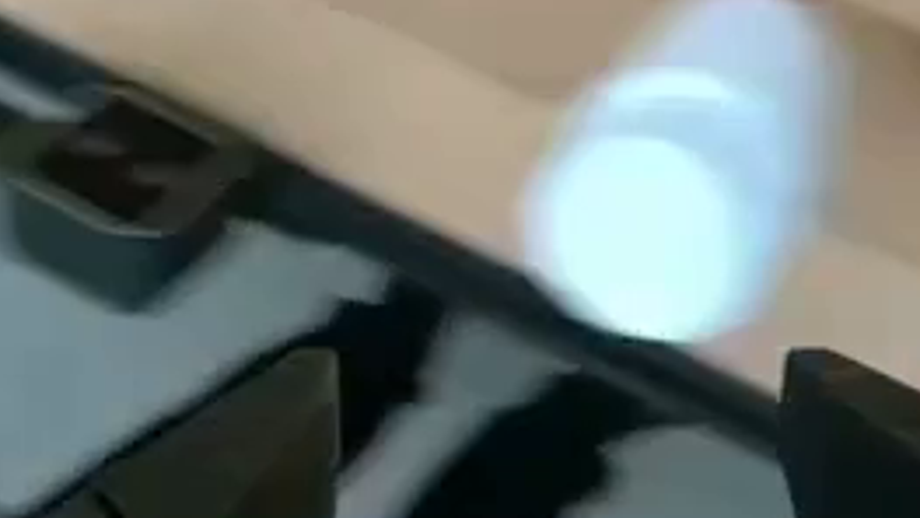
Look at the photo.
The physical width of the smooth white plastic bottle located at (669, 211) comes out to 4 cm.
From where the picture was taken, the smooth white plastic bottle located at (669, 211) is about 18 cm away.
